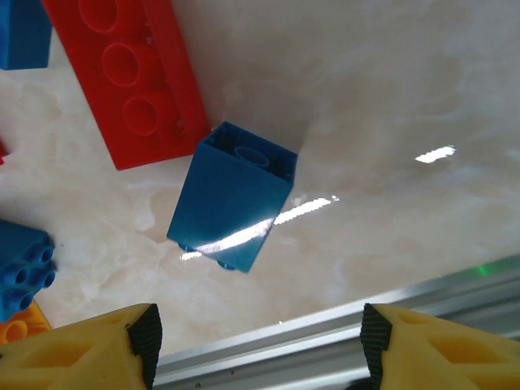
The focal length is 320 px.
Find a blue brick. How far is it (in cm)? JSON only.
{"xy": [233, 195], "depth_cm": 10.1}
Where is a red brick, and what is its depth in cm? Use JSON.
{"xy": [130, 77], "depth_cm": 10.1}
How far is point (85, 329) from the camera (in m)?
0.073
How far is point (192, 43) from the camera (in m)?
0.113
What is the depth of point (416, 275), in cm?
13.9
